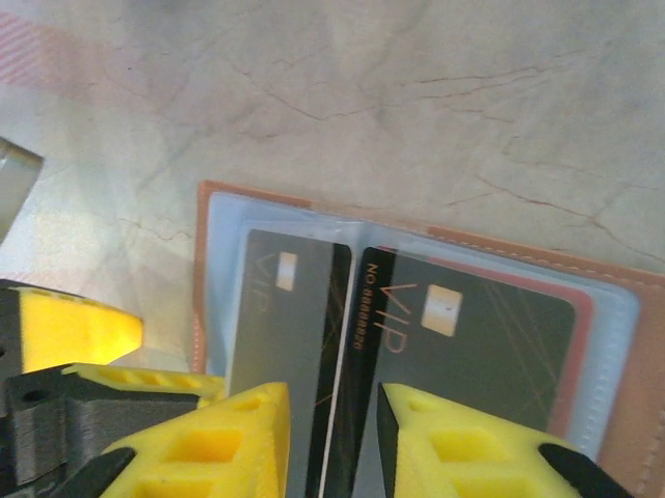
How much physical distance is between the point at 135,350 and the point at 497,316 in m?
0.203

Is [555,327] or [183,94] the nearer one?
[555,327]

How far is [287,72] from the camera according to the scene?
0.476ft

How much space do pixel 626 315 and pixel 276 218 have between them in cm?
10.5

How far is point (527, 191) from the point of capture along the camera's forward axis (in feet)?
0.311

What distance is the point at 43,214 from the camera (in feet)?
1.085

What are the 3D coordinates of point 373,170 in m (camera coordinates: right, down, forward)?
(0.014, -0.024, 0.122)

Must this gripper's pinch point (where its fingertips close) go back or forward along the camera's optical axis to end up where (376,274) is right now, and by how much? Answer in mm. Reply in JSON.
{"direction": "forward", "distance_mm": 22}

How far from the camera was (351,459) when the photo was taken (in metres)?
0.118

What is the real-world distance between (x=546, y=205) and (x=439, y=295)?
0.032m

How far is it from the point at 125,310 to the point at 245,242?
0.121 metres

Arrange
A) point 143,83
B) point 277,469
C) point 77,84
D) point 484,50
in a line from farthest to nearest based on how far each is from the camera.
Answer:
point 77,84 > point 143,83 > point 484,50 > point 277,469

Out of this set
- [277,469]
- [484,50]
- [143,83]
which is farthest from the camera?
[143,83]

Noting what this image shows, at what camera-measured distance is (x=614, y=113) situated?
0.274ft

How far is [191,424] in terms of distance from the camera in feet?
0.233

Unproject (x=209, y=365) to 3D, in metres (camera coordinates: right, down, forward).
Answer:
(-0.051, 0.050, 0.176)

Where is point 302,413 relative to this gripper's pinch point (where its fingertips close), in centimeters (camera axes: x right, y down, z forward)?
(-0.9, 1.7, 3.8)

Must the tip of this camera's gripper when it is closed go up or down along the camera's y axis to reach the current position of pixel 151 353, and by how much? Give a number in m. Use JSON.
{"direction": "down", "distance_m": 0.019}

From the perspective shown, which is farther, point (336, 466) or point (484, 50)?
point (336, 466)

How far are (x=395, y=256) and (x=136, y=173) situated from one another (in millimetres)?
170

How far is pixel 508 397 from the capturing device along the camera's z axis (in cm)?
9.1

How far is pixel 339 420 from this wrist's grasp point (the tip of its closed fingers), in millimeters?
32

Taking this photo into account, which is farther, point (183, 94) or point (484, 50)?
point (183, 94)

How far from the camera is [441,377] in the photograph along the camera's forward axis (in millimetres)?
101

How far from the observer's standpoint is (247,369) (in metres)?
0.152

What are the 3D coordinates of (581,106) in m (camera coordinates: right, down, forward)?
(0.055, -0.031, 0.087)
